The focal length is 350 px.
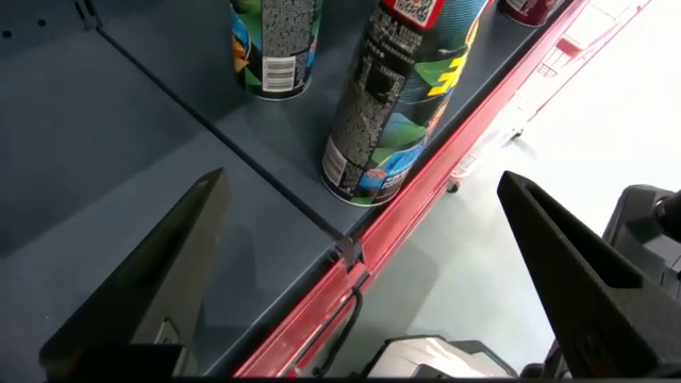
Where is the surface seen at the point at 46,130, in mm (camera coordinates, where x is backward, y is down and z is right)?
(-254, -49, -213)

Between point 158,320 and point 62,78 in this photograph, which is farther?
point 62,78

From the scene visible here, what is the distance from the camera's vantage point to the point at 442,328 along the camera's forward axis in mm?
1185

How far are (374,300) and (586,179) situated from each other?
4.061ft

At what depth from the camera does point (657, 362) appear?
0.217 feet

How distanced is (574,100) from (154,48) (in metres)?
2.173

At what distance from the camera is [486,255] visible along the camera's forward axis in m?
1.373

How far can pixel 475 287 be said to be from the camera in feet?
4.228

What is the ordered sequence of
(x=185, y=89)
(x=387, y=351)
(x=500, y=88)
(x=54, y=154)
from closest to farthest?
(x=54, y=154), (x=185, y=89), (x=500, y=88), (x=387, y=351)

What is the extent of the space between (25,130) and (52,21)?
10.0cm

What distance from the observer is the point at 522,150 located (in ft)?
5.614

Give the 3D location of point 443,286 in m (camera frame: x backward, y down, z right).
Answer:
(-1.264, 0.318, 0.372)

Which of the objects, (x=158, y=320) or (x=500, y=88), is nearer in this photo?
(x=158, y=320)

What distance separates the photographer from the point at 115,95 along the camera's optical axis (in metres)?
0.280

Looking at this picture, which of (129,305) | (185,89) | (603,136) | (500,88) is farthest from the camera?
(603,136)

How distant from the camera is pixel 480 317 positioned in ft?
4.047

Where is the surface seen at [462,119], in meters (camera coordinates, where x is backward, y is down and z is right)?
(-0.339, -0.076, 0.118)

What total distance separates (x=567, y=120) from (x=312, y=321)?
6.765 feet

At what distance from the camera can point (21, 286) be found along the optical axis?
0.201 metres

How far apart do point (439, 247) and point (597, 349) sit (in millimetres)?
1314

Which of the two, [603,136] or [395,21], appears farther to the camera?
[603,136]

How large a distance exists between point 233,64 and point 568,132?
77.29 inches

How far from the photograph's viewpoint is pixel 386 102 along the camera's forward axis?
0.181m
